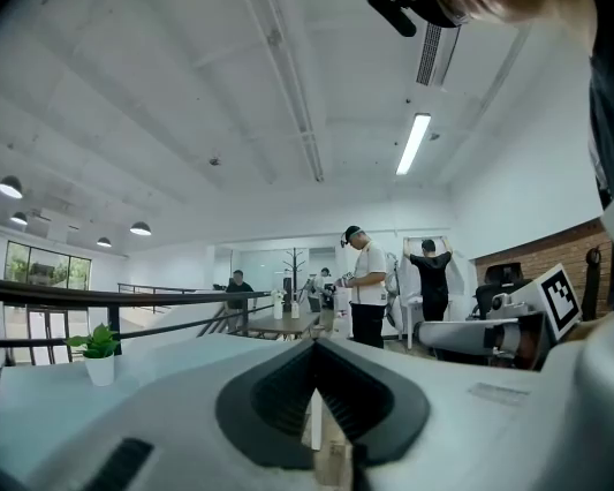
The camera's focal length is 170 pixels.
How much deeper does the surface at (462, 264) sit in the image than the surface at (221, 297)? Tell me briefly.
Estimated 4.4 ft.
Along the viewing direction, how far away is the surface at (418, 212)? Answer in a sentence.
The surface at (418, 212) sits about 10.8 ft away.
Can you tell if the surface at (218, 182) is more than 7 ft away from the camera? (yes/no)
yes
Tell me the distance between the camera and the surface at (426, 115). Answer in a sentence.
It's 4.9 ft away.
